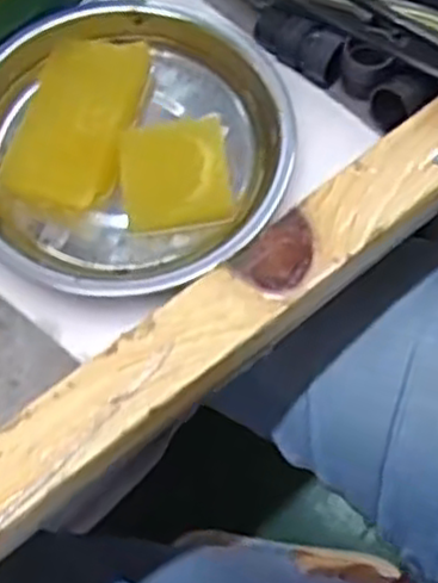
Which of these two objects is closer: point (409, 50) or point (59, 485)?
point (59, 485)

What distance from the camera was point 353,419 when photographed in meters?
0.434

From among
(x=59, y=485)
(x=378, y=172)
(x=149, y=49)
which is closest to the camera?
(x=59, y=485)

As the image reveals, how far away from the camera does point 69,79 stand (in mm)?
345

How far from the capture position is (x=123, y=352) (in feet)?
0.946

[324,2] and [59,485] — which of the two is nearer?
[59,485]

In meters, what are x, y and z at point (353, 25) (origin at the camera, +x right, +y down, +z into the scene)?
(0.051, -0.101, 0.322)

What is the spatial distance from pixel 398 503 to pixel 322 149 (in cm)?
19.1

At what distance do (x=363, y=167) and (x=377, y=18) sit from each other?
0.056 meters

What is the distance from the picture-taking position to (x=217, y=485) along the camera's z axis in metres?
0.870

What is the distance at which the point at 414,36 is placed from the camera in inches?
12.40

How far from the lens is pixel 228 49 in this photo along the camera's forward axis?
0.346m

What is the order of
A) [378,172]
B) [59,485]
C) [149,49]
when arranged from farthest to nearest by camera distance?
[149,49], [378,172], [59,485]

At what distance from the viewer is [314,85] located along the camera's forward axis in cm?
35.0

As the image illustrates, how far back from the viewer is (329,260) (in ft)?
0.992

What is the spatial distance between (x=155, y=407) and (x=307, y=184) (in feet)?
0.421

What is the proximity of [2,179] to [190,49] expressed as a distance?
0.316 feet

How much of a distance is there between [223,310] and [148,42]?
134mm

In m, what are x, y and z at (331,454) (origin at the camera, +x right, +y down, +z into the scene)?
(0.058, 0.085, 0.448)

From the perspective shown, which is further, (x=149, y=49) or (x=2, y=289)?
(x=149, y=49)

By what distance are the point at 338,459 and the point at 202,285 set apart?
18.8 cm

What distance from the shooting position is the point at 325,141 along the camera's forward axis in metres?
0.353

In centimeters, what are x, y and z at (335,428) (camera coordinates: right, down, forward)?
(6.0, 7.0, 44.0)
